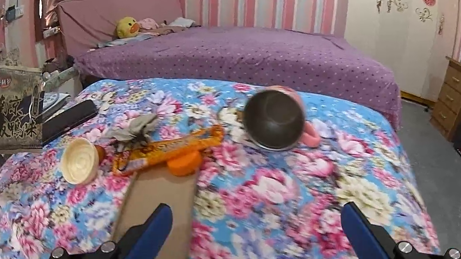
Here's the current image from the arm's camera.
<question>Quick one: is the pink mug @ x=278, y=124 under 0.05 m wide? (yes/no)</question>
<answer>No</answer>
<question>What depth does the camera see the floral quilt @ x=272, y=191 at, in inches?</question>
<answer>It's roughly 8.0 in from the lens.</answer>
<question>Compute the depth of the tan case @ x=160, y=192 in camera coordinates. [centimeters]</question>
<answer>Maybe 19.1 cm.</answer>
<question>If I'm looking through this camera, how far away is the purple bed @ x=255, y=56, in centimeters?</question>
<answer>About 88.2 cm from the camera.</answer>
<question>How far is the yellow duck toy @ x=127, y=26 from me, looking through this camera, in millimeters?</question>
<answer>Looks like 1398 mm.</answer>
